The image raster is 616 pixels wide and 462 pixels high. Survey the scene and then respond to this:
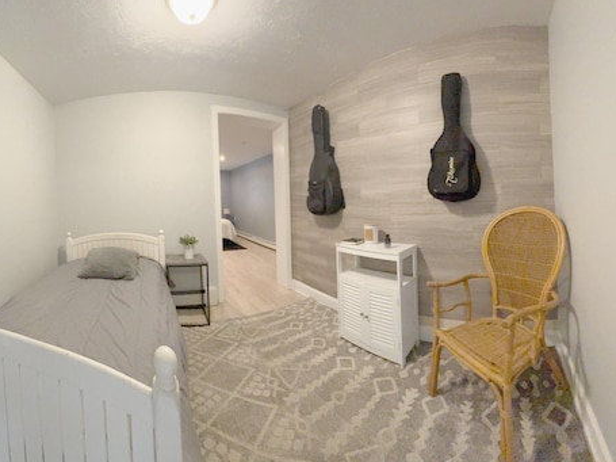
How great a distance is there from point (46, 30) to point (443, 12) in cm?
249

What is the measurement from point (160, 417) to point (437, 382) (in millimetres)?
1601

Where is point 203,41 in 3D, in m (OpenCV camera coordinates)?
(-0.76, -1.38, 2.01)

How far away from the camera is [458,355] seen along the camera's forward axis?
4.64 feet

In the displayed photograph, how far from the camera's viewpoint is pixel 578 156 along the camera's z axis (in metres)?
1.44

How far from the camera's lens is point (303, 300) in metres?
3.15

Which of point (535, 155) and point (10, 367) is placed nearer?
point (10, 367)

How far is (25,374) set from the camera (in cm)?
72

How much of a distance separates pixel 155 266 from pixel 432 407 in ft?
7.59

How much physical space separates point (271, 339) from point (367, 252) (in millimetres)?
1015

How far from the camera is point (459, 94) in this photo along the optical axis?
196 centimetres

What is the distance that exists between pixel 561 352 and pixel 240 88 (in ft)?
10.9

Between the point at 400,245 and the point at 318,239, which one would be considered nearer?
the point at 400,245

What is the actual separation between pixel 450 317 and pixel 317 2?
7.53 ft

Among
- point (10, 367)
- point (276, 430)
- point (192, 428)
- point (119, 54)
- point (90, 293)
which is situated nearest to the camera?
point (10, 367)

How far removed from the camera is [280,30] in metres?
1.92

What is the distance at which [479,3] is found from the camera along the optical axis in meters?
1.71

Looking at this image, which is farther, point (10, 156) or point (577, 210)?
point (10, 156)

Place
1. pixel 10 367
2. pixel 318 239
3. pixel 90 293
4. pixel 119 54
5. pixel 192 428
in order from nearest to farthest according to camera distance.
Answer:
pixel 10 367
pixel 192 428
pixel 90 293
pixel 119 54
pixel 318 239

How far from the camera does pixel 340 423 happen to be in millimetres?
1408

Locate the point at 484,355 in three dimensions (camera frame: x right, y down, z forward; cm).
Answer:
(78, 56, 134)

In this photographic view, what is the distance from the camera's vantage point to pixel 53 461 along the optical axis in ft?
2.29

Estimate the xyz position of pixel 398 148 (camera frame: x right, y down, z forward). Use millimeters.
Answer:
(704, -655, 2277)
